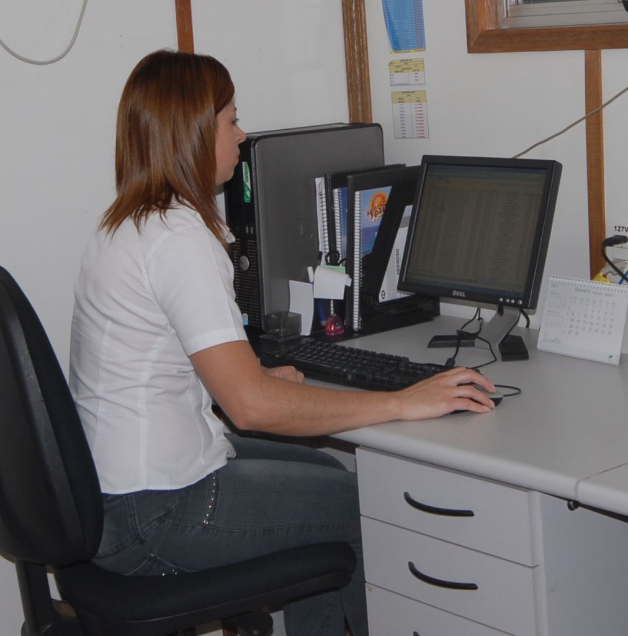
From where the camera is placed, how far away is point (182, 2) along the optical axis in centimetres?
216

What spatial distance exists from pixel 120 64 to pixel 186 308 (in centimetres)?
89

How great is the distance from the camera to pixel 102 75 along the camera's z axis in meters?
2.05

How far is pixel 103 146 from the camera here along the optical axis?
2076 mm

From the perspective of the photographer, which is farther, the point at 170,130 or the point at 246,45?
the point at 246,45

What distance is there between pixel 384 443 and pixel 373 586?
0.97 ft

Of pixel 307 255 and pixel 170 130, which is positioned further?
pixel 307 255

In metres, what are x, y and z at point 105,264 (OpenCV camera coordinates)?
(-0.34, -0.09, 1.50)

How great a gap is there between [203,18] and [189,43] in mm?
78

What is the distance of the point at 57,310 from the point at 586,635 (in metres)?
1.28

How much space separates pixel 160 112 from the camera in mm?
1547

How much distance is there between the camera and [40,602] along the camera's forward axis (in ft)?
5.25

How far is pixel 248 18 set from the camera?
2301 millimetres

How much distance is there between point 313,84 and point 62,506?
1.46m

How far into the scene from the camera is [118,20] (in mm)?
2064

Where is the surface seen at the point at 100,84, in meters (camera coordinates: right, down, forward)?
(-0.48, -0.52, 2.05)

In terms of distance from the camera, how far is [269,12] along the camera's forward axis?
2.34 meters

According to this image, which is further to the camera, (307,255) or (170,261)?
(307,255)

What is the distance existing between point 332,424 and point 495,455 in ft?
0.96

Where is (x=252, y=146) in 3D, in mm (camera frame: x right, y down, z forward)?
(-138, -387, 2080)

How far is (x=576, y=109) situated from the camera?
1.98 meters
